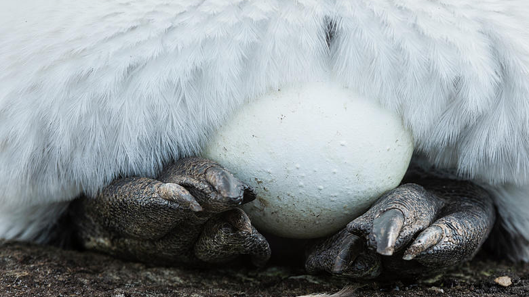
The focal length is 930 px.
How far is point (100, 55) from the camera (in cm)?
41.6
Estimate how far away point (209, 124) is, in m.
0.427
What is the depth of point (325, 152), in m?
0.420
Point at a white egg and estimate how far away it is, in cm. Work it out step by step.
Pixel: (312, 156)
Endpoints: (207, 156), (412, 150)
Size in the image = sqrt((412 - 207)^2 + (156 - 150)^2) = 205 px
Real size ≈ 9.4 cm
Distance from the camera = focal length * real size / size in the image = 930 * 9.4 / 205 = 42.6 cm
